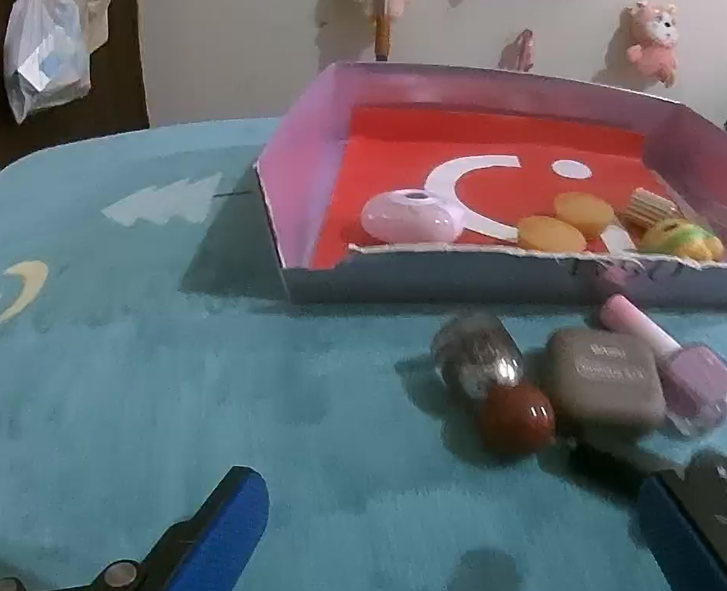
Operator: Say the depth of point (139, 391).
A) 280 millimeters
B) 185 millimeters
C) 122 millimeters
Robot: B
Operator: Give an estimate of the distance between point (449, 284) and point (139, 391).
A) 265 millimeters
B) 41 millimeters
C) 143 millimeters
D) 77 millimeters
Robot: C
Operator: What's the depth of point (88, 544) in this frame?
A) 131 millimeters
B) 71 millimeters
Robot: A
